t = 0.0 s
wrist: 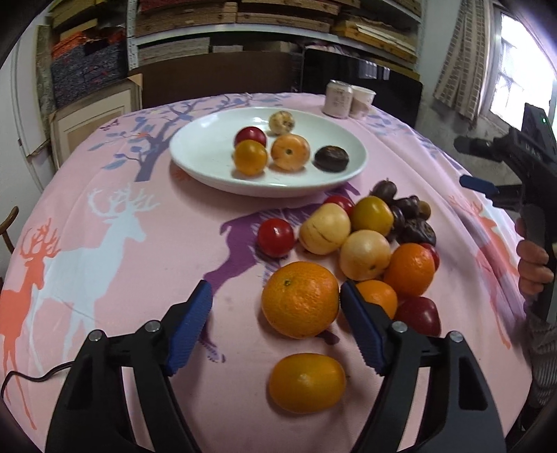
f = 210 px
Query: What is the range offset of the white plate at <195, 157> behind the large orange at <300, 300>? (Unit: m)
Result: Taking the large orange at <300, 300> as the reference, the white plate at <195, 157> is farther away by 0.139 m.
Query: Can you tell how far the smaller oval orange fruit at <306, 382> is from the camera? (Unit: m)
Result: In this image, the depth of the smaller oval orange fruit at <306, 382> is roughly 0.083 m.
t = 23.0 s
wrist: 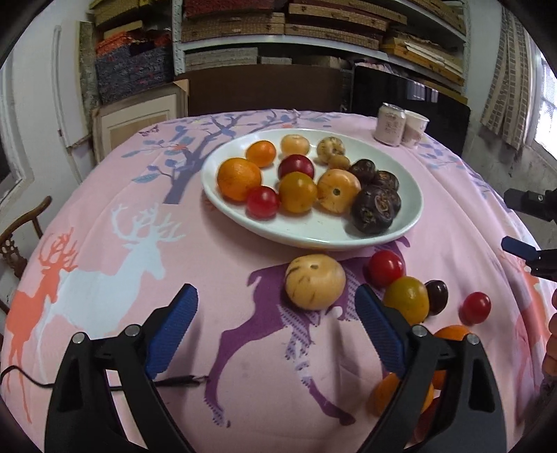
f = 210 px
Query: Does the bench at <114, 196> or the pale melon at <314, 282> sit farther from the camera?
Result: When the bench at <114, 196> and the pale melon at <314, 282> are compared by camera distance, the farther is the bench.
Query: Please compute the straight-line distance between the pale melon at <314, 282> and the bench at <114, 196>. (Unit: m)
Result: As the crow flies, the pale melon at <314, 282> to the bench at <114, 196> is 0.281 m.
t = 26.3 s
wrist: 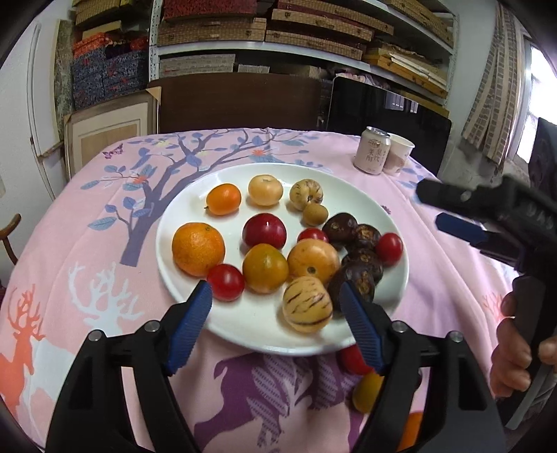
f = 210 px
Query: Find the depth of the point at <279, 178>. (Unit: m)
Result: Seen from the camera, the point at <279, 178> lies at a depth of 0.303 m.
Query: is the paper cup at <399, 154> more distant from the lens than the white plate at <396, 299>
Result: Yes
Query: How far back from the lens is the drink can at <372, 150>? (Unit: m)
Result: From where the picture was taken, the drink can at <372, 150> is about 0.378 m away.
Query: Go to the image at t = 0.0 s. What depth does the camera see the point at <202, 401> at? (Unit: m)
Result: The depth at the point at <202, 401> is 0.092 m.
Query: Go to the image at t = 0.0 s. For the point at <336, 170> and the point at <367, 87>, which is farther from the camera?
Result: As for the point at <336, 170> and the point at <367, 87>, the farther away is the point at <367, 87>.
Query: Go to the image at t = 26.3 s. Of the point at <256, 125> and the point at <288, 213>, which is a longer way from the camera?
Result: Of the point at <256, 125> and the point at <288, 213>, the camera is farther from the point at <256, 125>.
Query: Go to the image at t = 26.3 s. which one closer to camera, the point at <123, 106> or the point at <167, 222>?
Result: Depth-wise, of the point at <123, 106> and the point at <167, 222>, the nearer is the point at <167, 222>.
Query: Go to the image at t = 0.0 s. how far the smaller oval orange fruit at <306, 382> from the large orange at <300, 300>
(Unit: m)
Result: The distance from the smaller oval orange fruit at <306, 382> to the large orange at <300, 300> is 0.044 m.
